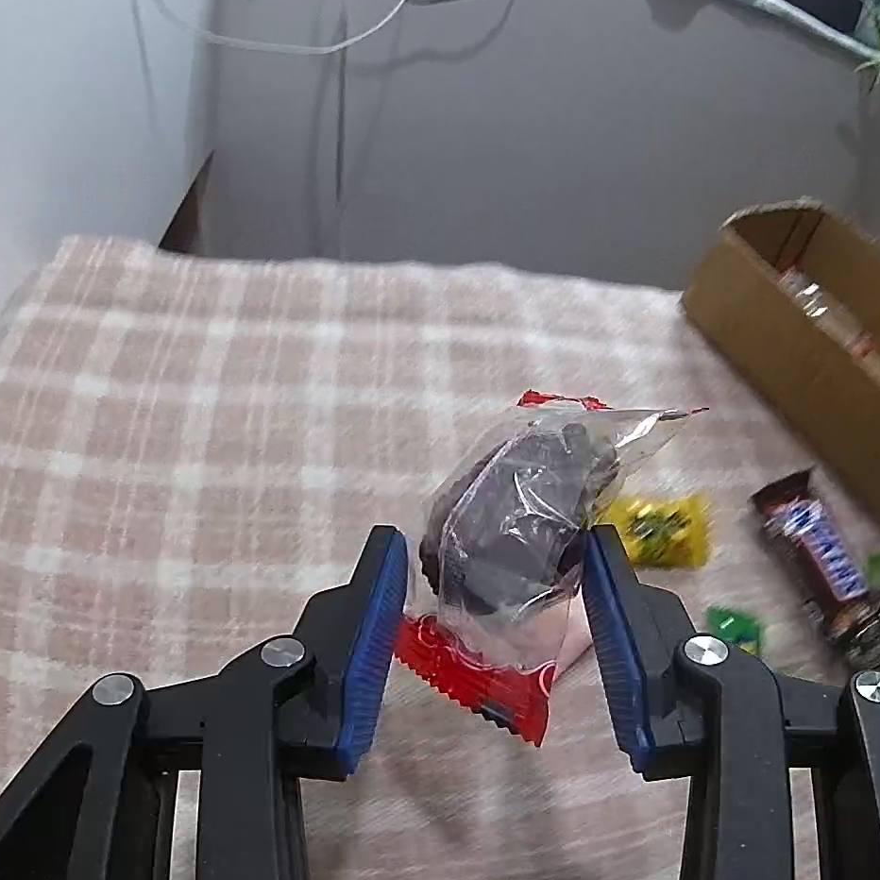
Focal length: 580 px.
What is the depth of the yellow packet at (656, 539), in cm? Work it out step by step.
Real size ~ 2.5 cm
Edges: (656, 499), (656, 566)
Size in the image = 566 - 499 = 67 px
Depth = focal length * real size / size in the image = 580 * 2.5 / 67 = 21.6 cm
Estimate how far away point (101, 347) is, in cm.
20.0
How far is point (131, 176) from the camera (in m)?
0.348
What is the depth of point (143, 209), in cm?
38.6
